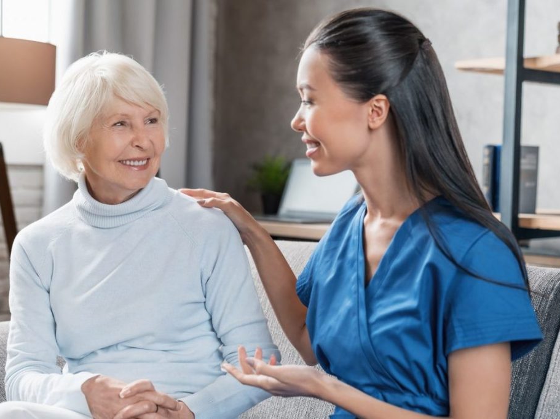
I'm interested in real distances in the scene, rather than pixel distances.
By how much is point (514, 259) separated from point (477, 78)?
2.26 m

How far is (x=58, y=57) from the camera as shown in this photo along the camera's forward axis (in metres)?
3.37

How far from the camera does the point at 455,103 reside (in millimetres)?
3316

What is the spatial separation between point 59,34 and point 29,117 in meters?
0.37

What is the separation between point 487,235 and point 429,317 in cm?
14

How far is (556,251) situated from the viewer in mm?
2948

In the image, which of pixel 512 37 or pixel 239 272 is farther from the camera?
pixel 512 37

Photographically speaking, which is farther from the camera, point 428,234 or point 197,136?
point 197,136

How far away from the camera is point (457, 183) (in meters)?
1.14

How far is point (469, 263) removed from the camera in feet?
3.56

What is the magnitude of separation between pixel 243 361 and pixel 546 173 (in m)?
2.17

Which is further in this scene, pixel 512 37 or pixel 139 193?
pixel 512 37

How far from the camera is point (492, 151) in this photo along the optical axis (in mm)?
2538

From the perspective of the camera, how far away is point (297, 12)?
12.8ft

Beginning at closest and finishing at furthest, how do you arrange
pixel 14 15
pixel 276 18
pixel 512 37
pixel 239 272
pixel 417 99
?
pixel 417 99 < pixel 239 272 < pixel 512 37 < pixel 14 15 < pixel 276 18

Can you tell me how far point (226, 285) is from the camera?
1475 mm

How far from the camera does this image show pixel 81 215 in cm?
156

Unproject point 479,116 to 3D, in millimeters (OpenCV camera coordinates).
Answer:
(796, -372, 3225)

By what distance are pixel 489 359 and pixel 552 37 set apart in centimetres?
220

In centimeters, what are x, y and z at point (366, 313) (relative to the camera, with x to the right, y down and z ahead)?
(13, 15, 120)

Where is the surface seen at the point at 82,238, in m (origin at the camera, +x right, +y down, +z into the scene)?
(-0.38, 0.06, 1.53)

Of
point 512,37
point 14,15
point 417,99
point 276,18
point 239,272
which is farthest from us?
point 276,18

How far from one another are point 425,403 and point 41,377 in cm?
71
